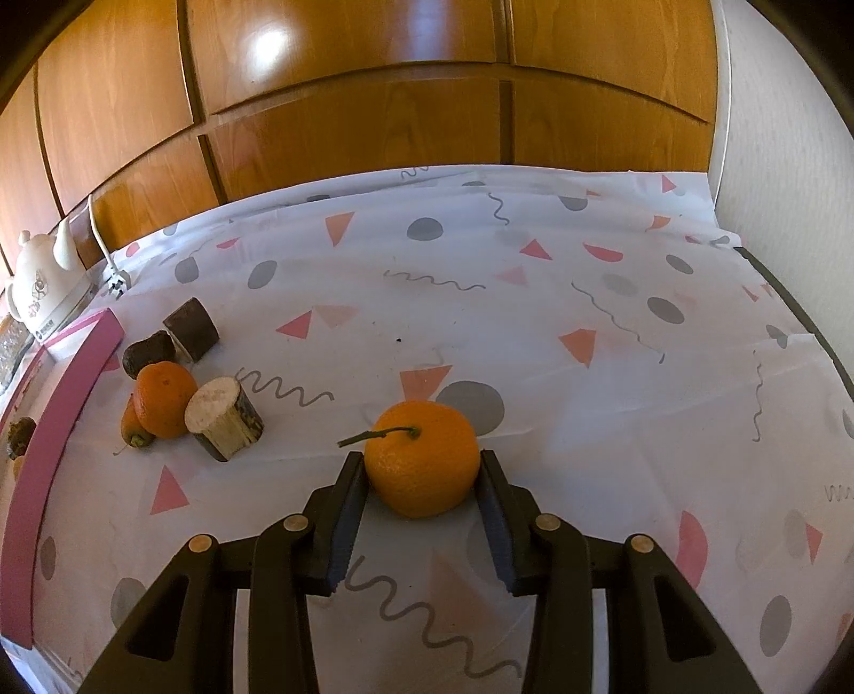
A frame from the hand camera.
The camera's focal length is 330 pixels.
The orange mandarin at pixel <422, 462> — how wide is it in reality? About 1.5 inches, judging by the image.
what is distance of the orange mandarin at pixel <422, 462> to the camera Roughly 3.8 inches.
